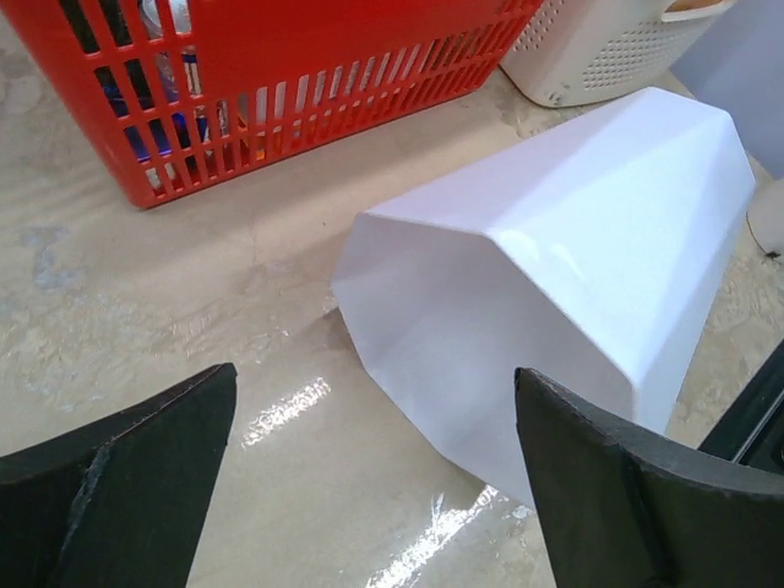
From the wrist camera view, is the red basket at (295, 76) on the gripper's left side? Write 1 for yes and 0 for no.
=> 1
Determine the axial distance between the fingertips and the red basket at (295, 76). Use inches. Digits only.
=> 10.0
